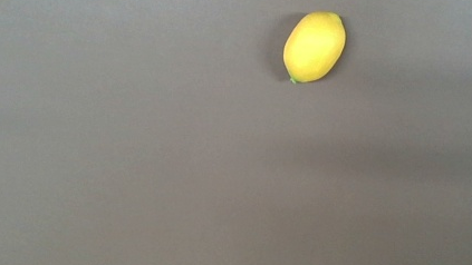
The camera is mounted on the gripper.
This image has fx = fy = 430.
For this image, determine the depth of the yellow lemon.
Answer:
I'd say 0.487 meters.
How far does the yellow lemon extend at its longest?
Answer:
around 0.093 meters
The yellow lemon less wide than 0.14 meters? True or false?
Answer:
True
